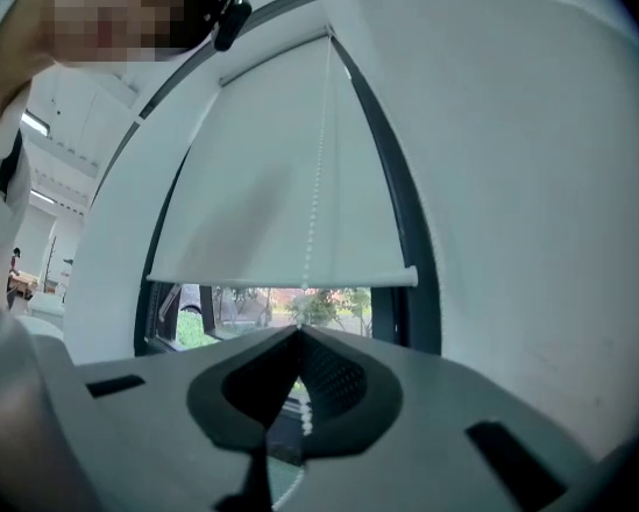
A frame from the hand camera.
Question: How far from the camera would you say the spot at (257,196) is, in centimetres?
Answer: Somewhere near 32.5 centimetres.

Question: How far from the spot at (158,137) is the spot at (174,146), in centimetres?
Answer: The distance is about 7.8 centimetres.

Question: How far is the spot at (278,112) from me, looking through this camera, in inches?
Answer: 15.2 inches.

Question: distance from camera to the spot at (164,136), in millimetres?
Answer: Its depth is about 462 millimetres.

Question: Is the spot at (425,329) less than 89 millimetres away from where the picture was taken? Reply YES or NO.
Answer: NO

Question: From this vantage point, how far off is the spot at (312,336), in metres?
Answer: Depth: 0.093 metres.

